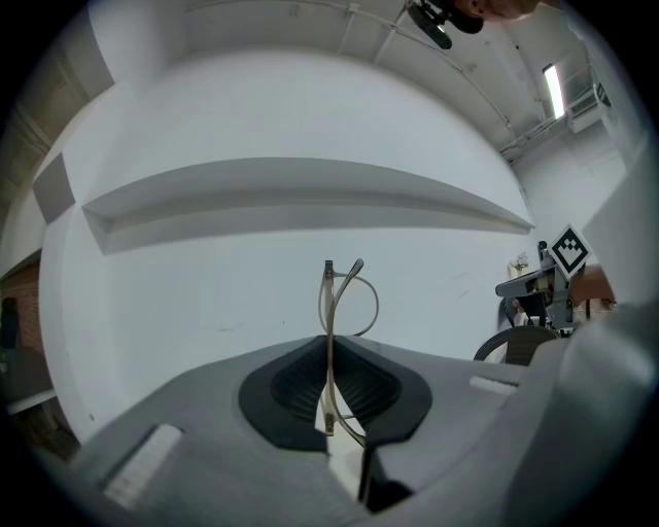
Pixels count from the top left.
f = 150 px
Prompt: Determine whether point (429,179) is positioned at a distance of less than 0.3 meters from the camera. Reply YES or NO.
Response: NO.

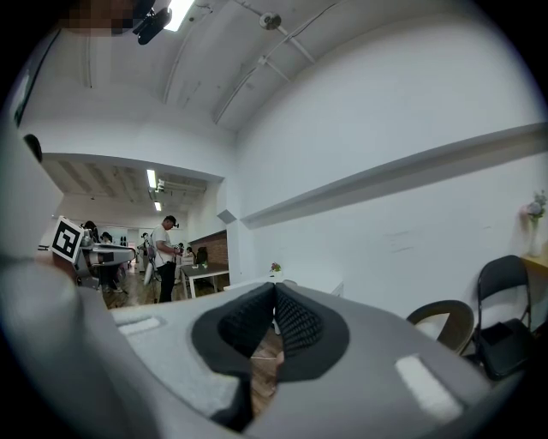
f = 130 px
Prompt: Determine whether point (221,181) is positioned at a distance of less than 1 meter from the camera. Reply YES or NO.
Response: NO.

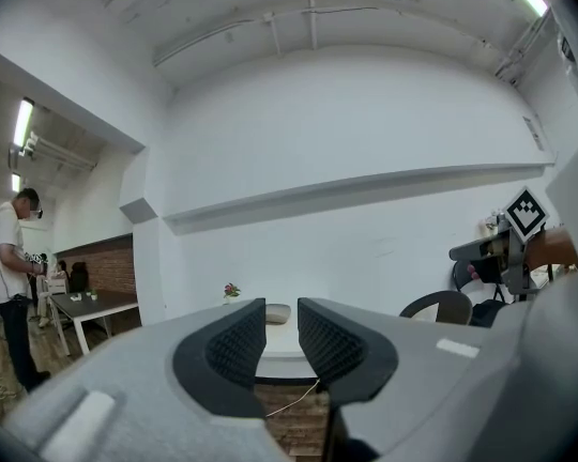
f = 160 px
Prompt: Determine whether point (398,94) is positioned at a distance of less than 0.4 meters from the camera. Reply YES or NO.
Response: NO.

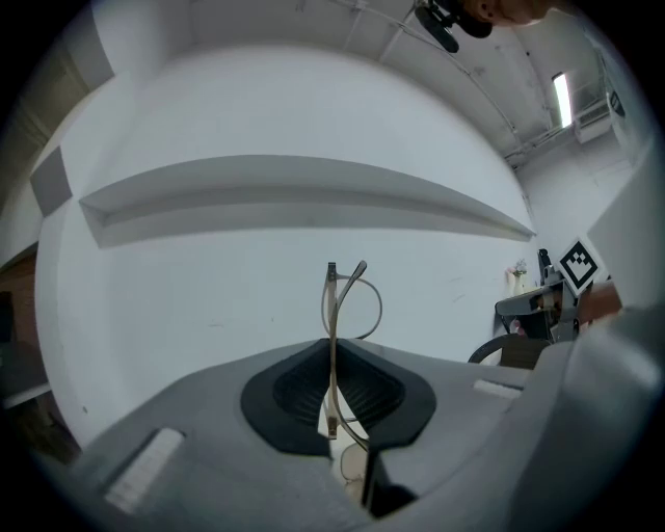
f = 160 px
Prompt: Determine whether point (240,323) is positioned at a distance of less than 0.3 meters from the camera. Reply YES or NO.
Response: NO.

